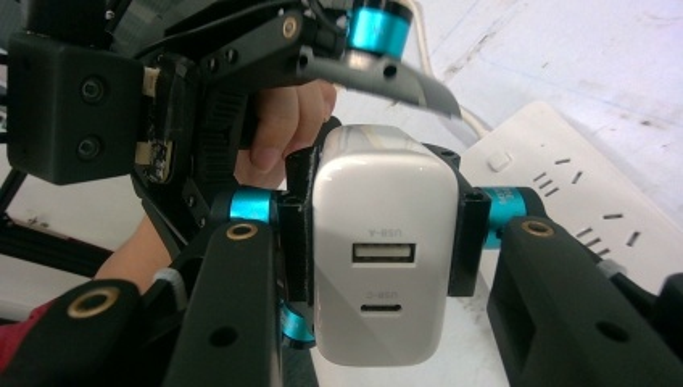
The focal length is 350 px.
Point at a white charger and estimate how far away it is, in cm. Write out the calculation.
Pixel: (385, 242)
Edge pixels: (314, 245), (453, 245)
Size in pixels = 453 - 314 = 139 px
Real size ≈ 3.3 cm
Depth = focal length · real size / size in pixels = 350 · 3.3 / 139 = 8.3 cm
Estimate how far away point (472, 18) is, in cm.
36.8
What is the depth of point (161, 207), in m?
0.141
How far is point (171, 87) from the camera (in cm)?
12.9
